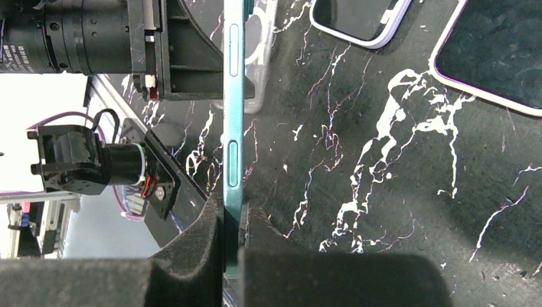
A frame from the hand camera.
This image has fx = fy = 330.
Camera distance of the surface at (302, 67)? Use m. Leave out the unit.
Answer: 0.30
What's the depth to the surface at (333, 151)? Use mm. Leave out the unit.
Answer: 273
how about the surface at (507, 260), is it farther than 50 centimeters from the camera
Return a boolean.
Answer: false
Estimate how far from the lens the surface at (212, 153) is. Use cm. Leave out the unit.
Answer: 39
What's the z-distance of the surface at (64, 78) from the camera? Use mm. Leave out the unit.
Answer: 659
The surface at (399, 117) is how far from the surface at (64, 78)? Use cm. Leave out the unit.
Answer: 68
